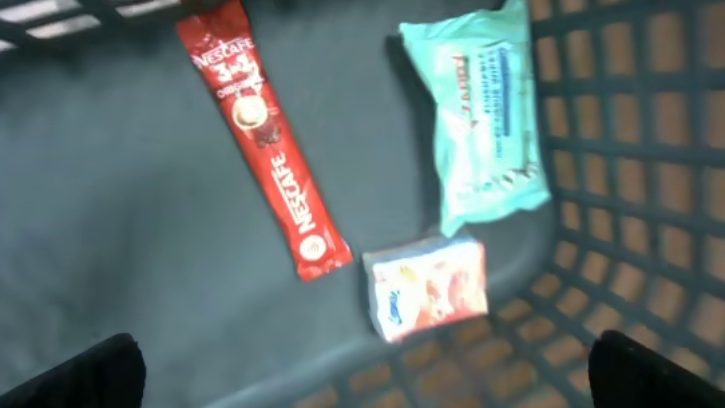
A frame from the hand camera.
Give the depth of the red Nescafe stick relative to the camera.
The range from the camera to the red Nescafe stick is 24.6 centimeters.
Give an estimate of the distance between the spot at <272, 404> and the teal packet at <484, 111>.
The actual distance between the spot at <272, 404> and the teal packet at <484, 111> is close to 22.8 centimeters.
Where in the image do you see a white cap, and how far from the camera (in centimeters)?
This photo doesn't show any white cap.
